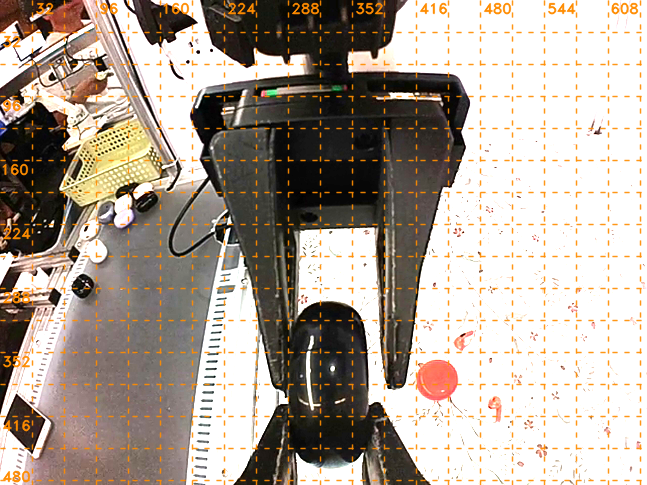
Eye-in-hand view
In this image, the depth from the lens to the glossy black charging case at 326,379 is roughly 8.1 cm.
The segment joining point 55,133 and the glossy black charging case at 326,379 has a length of 440.3 cm.
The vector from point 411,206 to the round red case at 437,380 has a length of 32.1 cm.
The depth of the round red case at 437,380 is 35.0 cm.
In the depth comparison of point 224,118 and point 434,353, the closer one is point 224,118.
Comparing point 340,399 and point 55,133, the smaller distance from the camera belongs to point 340,399.
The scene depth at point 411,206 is 9.5 cm.
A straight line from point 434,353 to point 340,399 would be 34.7 cm long.
